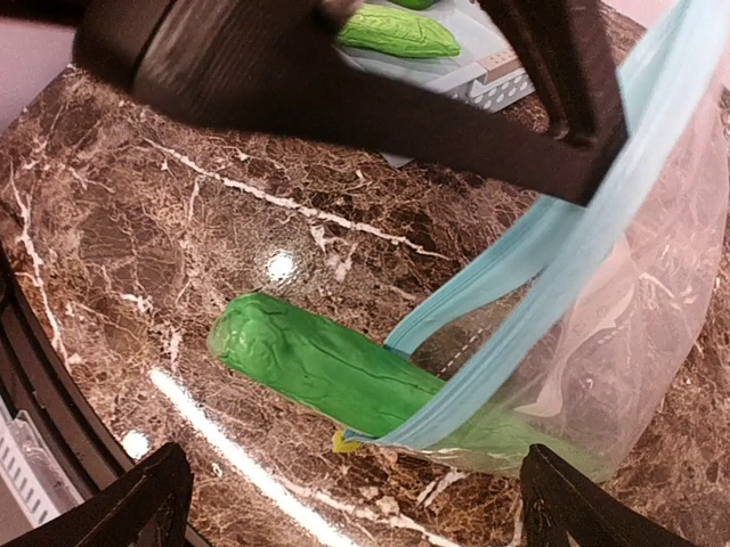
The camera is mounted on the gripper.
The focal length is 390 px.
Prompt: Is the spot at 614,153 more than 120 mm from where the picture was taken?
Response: No.

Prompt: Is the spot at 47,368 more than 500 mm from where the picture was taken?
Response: No.

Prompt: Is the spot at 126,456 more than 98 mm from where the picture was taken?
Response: Yes.

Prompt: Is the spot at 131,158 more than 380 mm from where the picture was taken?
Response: No.

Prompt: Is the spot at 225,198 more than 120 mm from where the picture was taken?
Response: Yes.

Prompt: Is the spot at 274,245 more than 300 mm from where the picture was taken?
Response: No.

